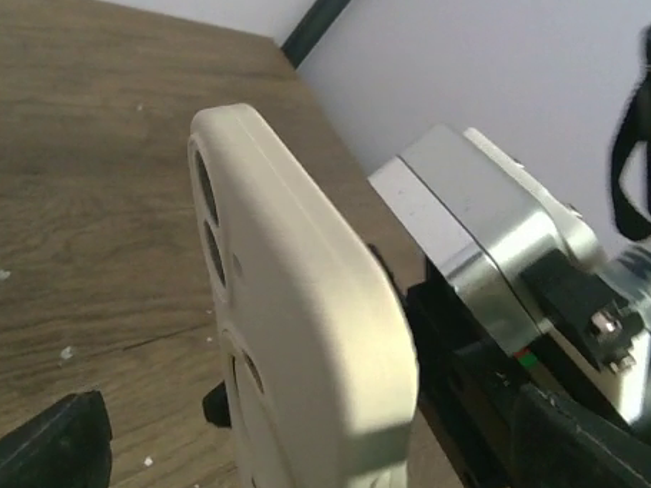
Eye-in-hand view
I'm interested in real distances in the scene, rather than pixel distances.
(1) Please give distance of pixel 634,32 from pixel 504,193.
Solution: 0.601 m.
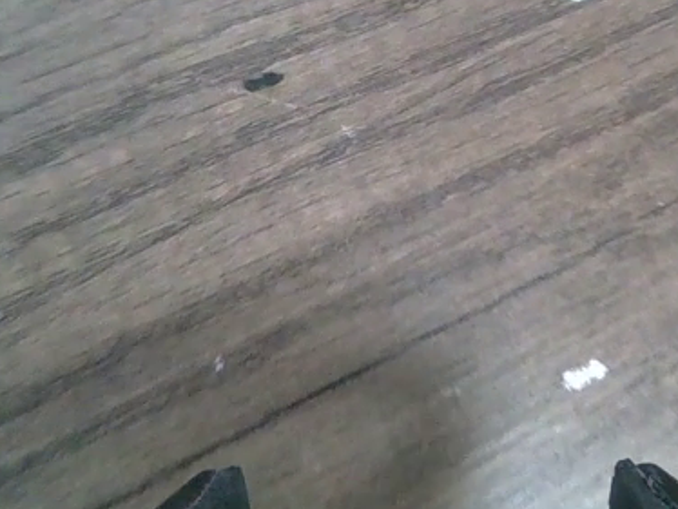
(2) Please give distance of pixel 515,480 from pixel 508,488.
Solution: 0.002 m.
